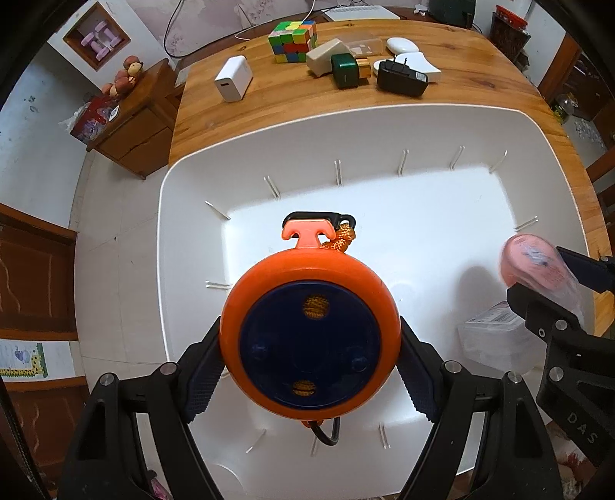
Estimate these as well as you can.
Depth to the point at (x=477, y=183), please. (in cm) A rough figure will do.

18

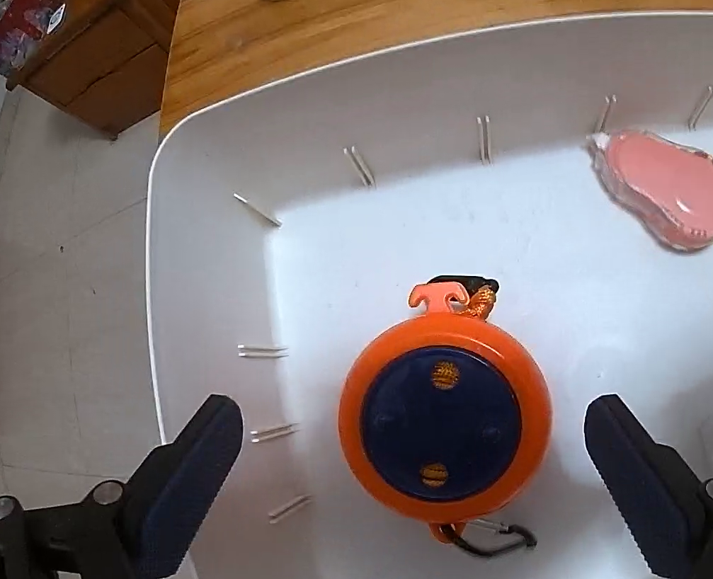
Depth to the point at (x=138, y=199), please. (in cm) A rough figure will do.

116

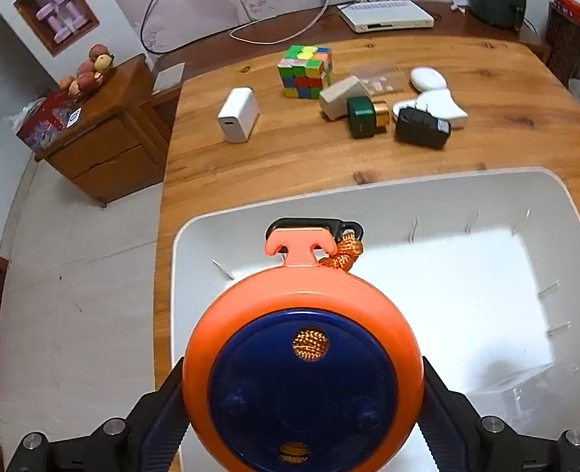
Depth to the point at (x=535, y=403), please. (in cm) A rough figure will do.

12

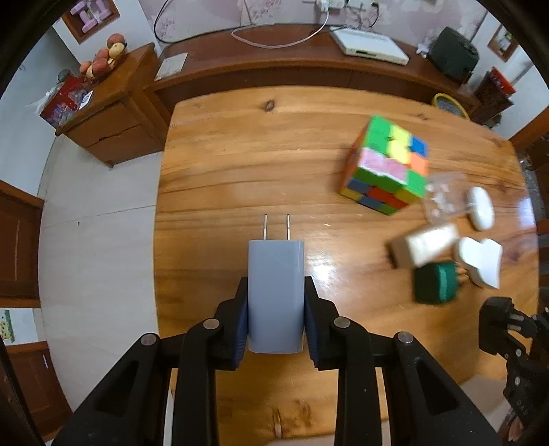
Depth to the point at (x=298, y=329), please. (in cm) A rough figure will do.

9

